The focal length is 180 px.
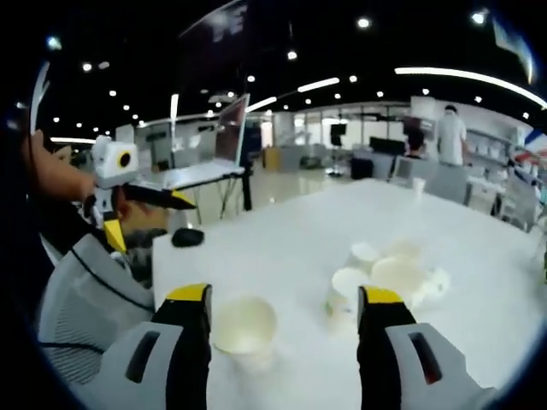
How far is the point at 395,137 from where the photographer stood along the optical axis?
4.423 m

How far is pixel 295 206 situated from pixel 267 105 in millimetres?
6064

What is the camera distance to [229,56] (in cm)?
249.8

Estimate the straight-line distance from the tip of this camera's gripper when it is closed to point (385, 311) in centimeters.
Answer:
7.1

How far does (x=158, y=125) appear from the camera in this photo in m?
4.527

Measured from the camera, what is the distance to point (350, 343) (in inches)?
7.05

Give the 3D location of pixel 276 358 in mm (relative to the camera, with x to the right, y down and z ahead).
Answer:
(-7, 190, 170)

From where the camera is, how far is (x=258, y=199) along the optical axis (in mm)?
3328

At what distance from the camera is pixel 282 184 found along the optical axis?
13.974 ft

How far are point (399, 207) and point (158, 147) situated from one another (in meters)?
6.528

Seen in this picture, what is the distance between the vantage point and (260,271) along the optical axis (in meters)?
0.339

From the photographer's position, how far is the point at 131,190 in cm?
25.6

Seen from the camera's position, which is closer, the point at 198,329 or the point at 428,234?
the point at 198,329

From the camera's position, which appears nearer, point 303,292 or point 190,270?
point 303,292

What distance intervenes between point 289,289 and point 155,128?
6.612 metres

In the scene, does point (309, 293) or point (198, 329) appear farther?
point (309, 293)

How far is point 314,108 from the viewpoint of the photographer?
525.7 centimetres

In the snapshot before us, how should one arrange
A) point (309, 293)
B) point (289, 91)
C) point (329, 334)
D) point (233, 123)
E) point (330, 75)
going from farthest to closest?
point (289, 91) → point (330, 75) → point (233, 123) → point (309, 293) → point (329, 334)

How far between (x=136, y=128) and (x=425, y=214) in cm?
712.1

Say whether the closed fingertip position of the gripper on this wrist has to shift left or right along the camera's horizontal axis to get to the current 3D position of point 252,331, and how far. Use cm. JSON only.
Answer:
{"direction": "left", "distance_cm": 3.7}

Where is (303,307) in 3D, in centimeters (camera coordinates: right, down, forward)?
(3.4, 15.7, 25.1)

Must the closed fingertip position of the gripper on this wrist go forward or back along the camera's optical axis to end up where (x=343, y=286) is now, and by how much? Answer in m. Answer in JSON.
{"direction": "forward", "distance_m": 0.062}

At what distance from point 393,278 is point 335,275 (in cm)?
8.0

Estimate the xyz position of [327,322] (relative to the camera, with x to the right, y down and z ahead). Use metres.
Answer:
(0.063, 0.158, 0.207)

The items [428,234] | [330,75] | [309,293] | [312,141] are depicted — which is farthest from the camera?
[312,141]

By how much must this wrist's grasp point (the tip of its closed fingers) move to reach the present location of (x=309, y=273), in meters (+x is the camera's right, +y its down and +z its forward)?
(0.041, 0.071, 0.200)

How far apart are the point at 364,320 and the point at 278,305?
215mm
